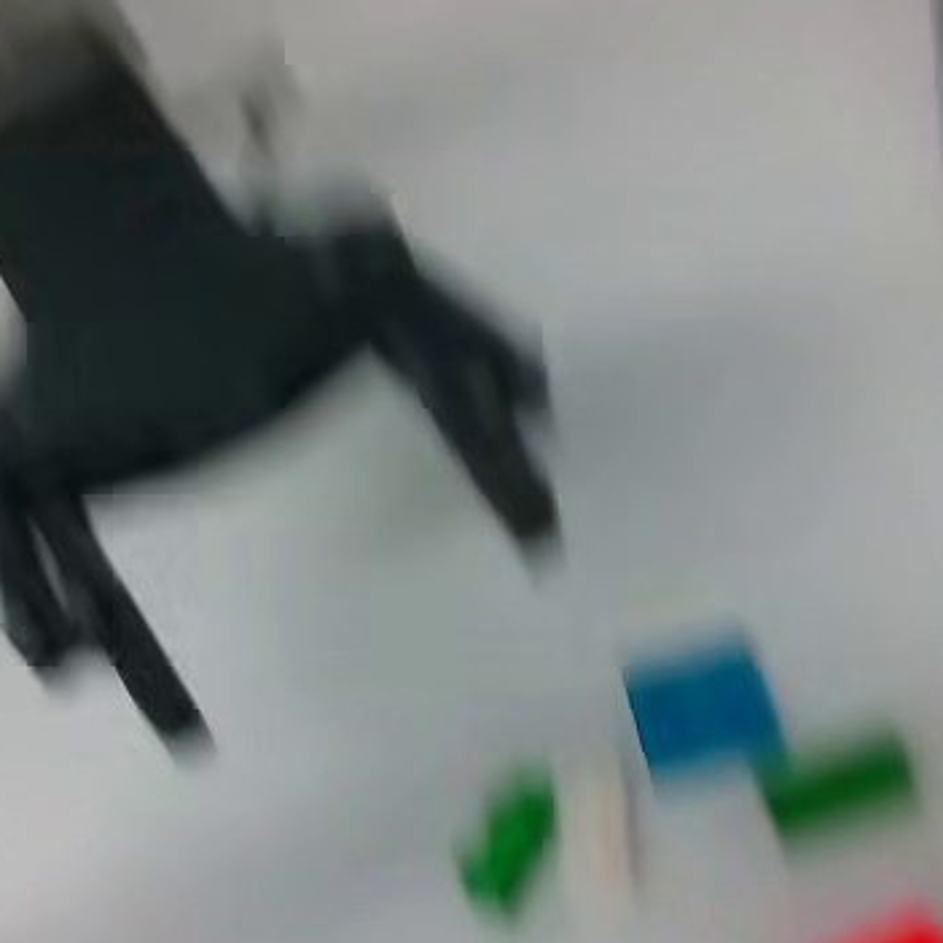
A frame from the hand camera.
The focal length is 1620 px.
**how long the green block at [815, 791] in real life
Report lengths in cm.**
3.2 centimeters

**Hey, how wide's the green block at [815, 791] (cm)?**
1.8 centimeters

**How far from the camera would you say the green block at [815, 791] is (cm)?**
35.5 centimeters

